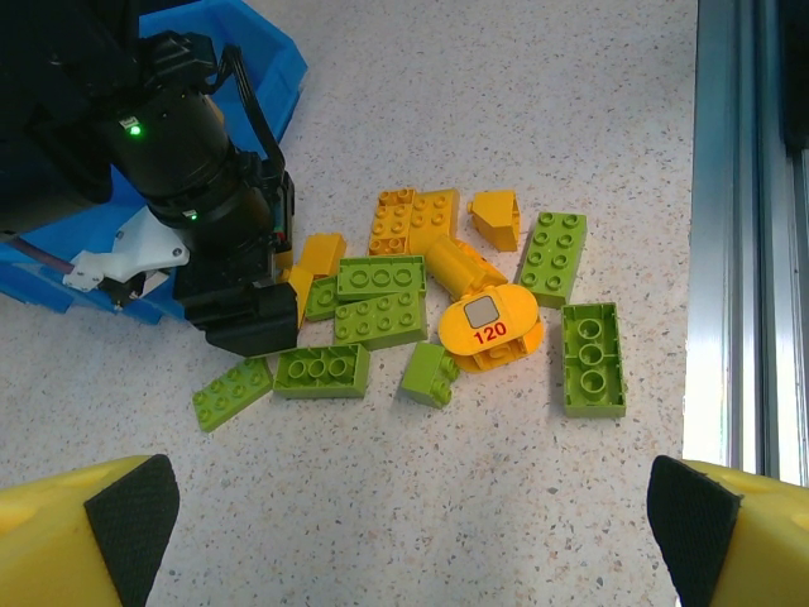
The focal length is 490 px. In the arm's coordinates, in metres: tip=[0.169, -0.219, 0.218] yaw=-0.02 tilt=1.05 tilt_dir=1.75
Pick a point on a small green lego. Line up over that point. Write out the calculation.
Small green lego: at (431, 372)
Going straight down, the gripper lands at: (538, 558)
Gap right in the picture ≈ -0.048 m
Gap up in the picture ≈ 0.100 m
Picture right, in the arm's axes = (cos(yaw), sin(yaw)) = (cos(-0.02), sin(-0.02)) = (1.000, -0.020)
Picture up, in the arm's axes = (-sin(yaw), cos(yaw)) = (0.020, 1.000)
Move = gap right × picture right + gap up × picture up = -0.048 × (1.000, -0.020) + 0.100 × (0.020, 1.000) = (-0.046, 0.101) m
Target = tip + move = (0.169, -0.219) + (-0.046, 0.101) = (0.123, -0.118) m
Length of the move = √((-0.046)² + 0.101²) = 0.111 m
Lined up before moving (within 0.02 m)? 0.111 ≥ 0.02, so no
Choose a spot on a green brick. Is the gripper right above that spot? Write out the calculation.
Green brick: at (237, 388)
Going straight down, the gripper lands at: (538, 558)
Gap right in the picture ≈ -0.207 m
Gap up in the picture ≈ 0.115 m
Picture right, in the arm's axes = (cos(yaw), sin(yaw)) = (cos(-0.02), sin(-0.02)) = (1.000, -0.020)
Picture up, in the arm's axes = (-sin(yaw), cos(yaw)) = (0.020, 1.000)
Move = gap right × picture right + gap up × picture up = -0.207 × (1.000, -0.020) + 0.115 × (0.020, 1.000) = (-0.205, 0.119) m
Target = tip + move = (0.169, -0.219) + (-0.205, 0.119) = (-0.036, -0.100) m
Length of the move = √((-0.205)² + 0.119²) = 0.237 m
Lined up (within 0.02 m)? 0.237 ≥ 0.02, so no
